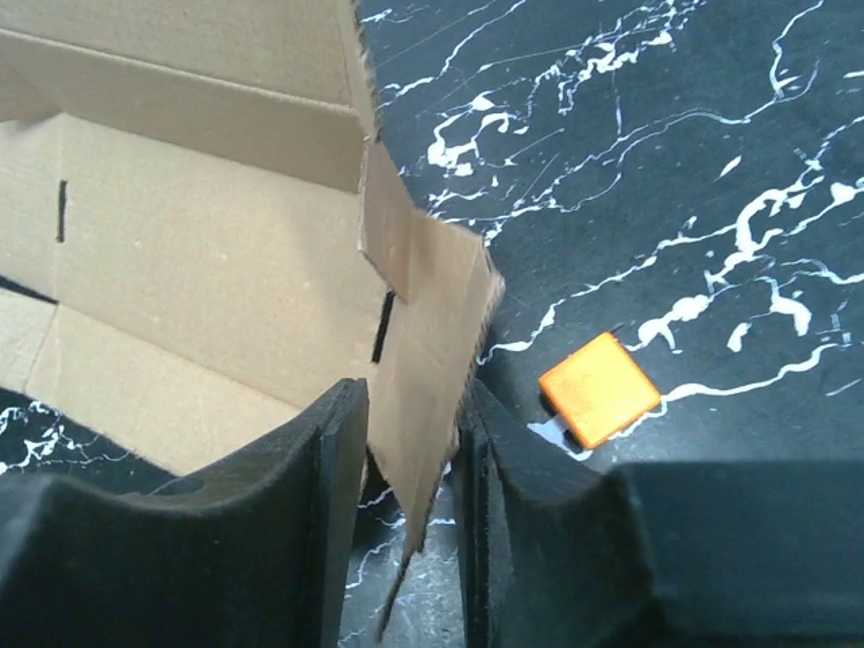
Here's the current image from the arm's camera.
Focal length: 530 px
Is the small orange block at (598, 388) more than 1.2 cm wide? (yes/no) Yes.
Considering only the image's vertical axis, to reach the small orange block at (598, 388), which way does the plain brown paper box at (199, 181) need to move? Down.
Which direction, right or left, gets the plain brown paper box at (199, 181) over to the small orange block at (598, 388)? Right.
